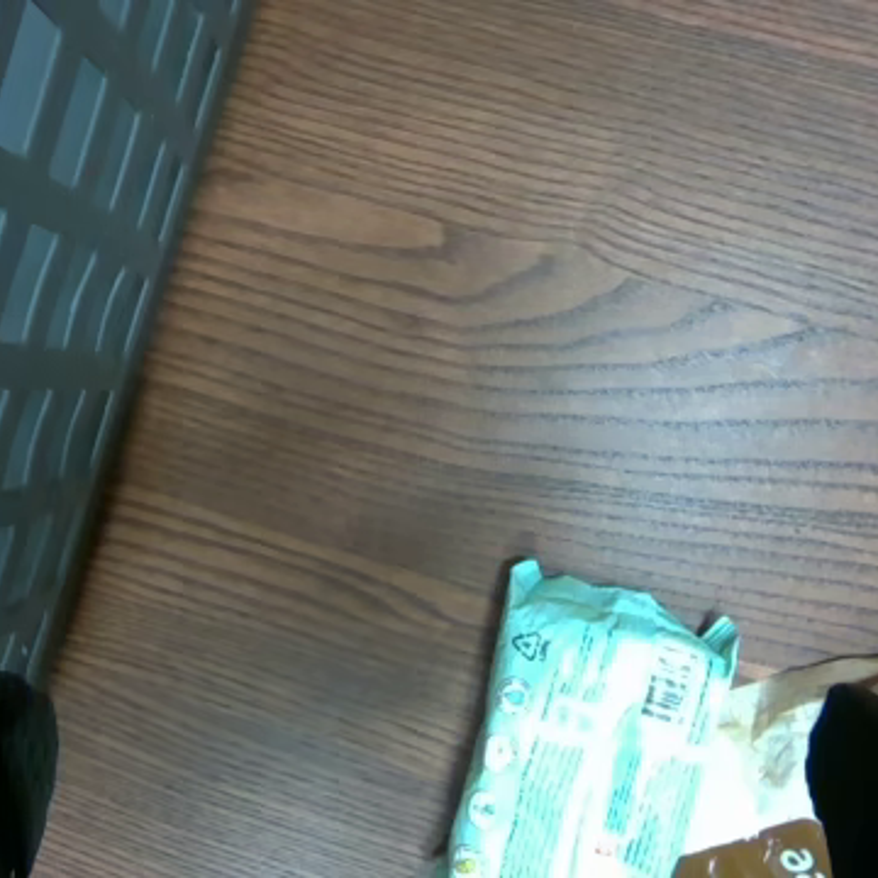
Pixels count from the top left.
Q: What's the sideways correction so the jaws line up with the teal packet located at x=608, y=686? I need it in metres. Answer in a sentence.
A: To be in line with the teal packet located at x=608, y=686, the fingertips should slide 0.062 metres to the right.
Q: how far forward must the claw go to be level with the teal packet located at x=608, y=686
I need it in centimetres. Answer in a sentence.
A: Looking down the gripper's axis, the fingertips are behind the teal packet located at x=608, y=686 by 12.5 centimetres.
